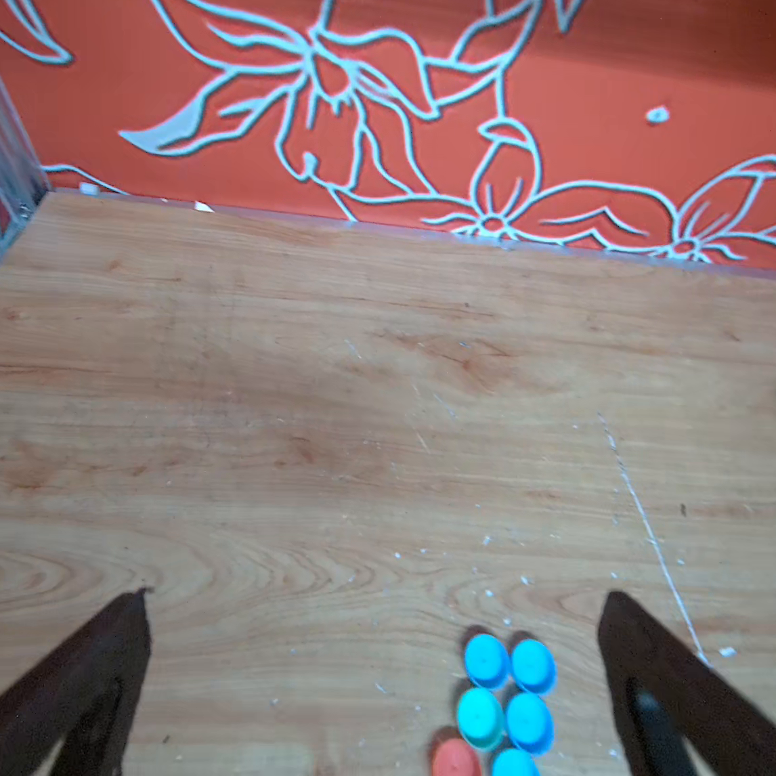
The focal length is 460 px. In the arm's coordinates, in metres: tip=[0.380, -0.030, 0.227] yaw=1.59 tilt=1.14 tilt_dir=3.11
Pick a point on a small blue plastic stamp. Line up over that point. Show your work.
Small blue plastic stamp: at (531, 729)
Going straight down, the gripper lands at: (325, 695)
Gap right in the picture: about 0.118 m
Gap up in the picture: about -0.015 m
Picture right, in the arm's axes = (cos(yaw), sin(yaw)) = (cos(1.59), sin(1.59)) = (-0.019, 1.000)
Picture up, in the arm's axes = (-sin(yaw), cos(yaw)) = (-1.000, -0.019)
Move = gap right * picture right + gap up * picture up = 0.118 * (-0.019, 1.000) + (-0.015) * (-1.000, -0.019) = (0.013, 0.118) m
Target = tip + move = (0.380, -0.030) + (0.013, 0.118) = (0.393, 0.088) m
Length of the move = sqrt(0.013^2 + 0.118^2) = 0.119 m
Lined up before the move (within 0.02 m)? 0.119 >= 0.02, so no
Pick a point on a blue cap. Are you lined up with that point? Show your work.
Blue cap: at (531, 659)
Going straight down, the gripper lands at: (325, 695)
Gap right in the picture: about 0.124 m
Gap up in the picture: about 0.018 m
Picture right, in the arm's axes = (cos(yaw), sin(yaw)) = (cos(1.59), sin(1.59)) = (-0.019, 1.000)
Picture up, in the arm's axes = (-sin(yaw), cos(yaw)) = (-1.000, -0.019)
Move = gap right * picture right + gap up * picture up = 0.124 * (-0.019, 1.000) + 0.018 * (-1.000, -0.019) = (-0.020, 0.124) m
Target = tip + move = (0.380, -0.030) + (-0.020, 0.124) = (0.360, 0.094) m
Length of the move = sqrt((-0.020)^2 + 0.124^2) = 0.126 m
Lined up (within 0.02 m)? 0.126 >= 0.02, so no
